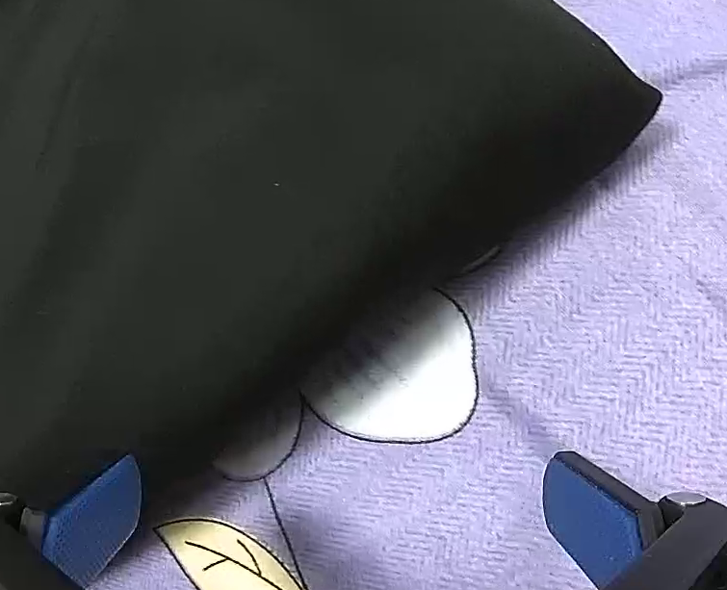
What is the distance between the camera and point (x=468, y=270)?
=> 180 millimetres or so.
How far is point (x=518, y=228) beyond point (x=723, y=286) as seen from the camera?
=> By about 23 millimetres.
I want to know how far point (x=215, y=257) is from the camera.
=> Somewhere near 171 millimetres.
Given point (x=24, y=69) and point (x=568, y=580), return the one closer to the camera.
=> Point (x=568, y=580).
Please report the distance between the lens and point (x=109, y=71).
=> Roughly 213 millimetres from the viewpoint.
